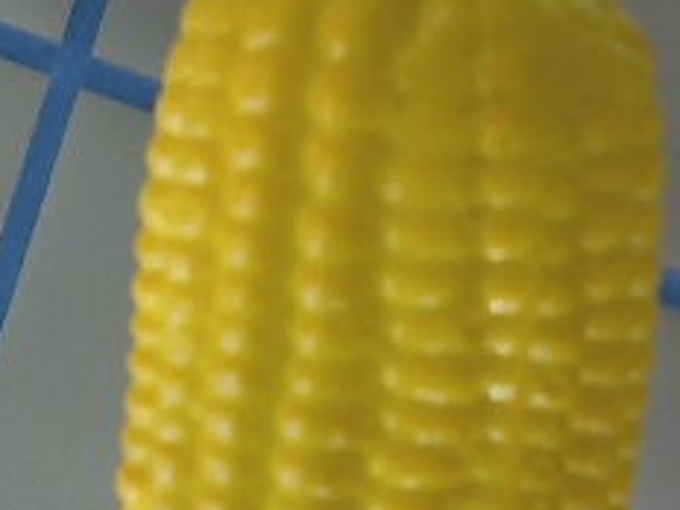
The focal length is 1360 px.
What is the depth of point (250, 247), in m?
0.132
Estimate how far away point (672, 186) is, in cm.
36.0
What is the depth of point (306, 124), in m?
0.130
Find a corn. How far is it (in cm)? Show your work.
Pixel: (394, 297)
Endpoints: (125, 450), (628, 489)
Size in pixels = sqrt((628 - 125)^2 + (489 - 450)^2) = 505 px
Actual size: about 5.2 cm
Distance = focal length * actual size / size in pixels = 1360 * 5.2 / 505 = 14.0 cm
